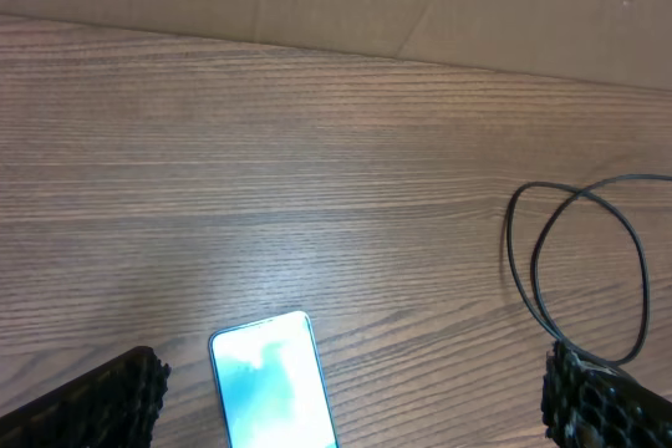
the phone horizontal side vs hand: left
